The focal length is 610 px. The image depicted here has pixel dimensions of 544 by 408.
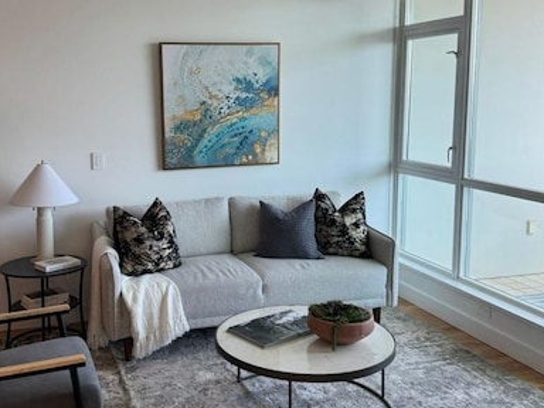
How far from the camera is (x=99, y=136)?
4220mm

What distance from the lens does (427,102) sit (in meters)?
4.80

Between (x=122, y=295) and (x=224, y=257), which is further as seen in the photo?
(x=224, y=257)

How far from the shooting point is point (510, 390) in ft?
11.2

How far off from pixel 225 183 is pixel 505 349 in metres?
2.19

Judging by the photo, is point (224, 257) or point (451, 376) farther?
point (224, 257)

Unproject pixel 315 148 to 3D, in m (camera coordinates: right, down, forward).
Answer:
(0.34, -0.45, 4.88)

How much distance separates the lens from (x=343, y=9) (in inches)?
189

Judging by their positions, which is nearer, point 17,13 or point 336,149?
point 17,13

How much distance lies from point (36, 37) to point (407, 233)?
3236 millimetres

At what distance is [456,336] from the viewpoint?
4.16m

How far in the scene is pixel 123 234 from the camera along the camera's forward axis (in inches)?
152

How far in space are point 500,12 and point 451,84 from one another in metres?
0.60

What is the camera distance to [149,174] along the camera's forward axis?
440 centimetres

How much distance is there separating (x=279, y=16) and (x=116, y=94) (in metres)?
1.38

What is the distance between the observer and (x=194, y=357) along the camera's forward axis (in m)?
3.72

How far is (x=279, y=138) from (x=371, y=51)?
1049mm

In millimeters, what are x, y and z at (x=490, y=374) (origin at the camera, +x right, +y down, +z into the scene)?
(1229, 961, 3601)

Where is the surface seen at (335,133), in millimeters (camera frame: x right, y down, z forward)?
(499, -563, 4926)

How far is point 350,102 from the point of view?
4930mm

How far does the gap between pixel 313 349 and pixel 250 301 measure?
42.9 inches
